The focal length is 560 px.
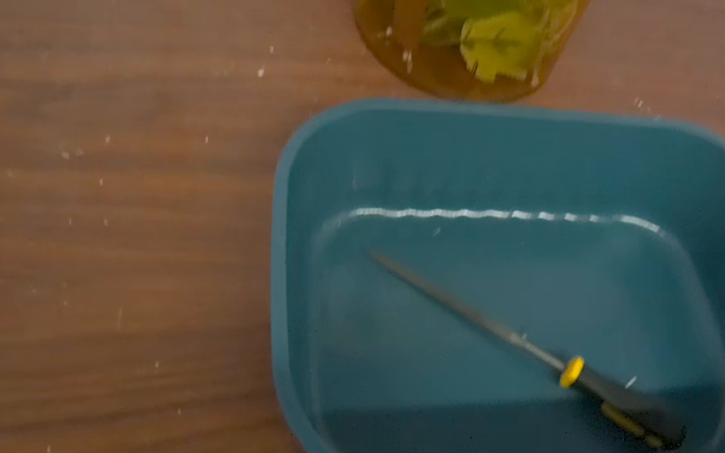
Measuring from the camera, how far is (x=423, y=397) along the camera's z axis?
0.843 ft

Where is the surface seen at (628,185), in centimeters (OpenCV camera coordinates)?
(14.9, -2.0, 30.0)

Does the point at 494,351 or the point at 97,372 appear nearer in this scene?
the point at 97,372

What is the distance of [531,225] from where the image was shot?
12.17 inches

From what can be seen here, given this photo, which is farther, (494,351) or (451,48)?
(451,48)

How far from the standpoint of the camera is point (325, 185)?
276mm

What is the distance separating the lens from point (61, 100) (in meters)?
0.324

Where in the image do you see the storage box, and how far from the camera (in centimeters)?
(489,145), 28.2 centimeters

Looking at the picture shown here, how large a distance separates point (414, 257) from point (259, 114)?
0.120 m

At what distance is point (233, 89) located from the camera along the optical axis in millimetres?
342

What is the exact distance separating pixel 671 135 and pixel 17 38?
1.166ft

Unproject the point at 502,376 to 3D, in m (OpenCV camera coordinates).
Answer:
(0.070, 0.070, 0.266)

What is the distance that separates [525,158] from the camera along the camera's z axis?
28.8cm

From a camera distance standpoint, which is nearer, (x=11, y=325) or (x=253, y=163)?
(x=11, y=325)

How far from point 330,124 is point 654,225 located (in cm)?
19.9

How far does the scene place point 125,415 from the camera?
0.795ft

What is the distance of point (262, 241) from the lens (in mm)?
291

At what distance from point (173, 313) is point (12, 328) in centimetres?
6.4
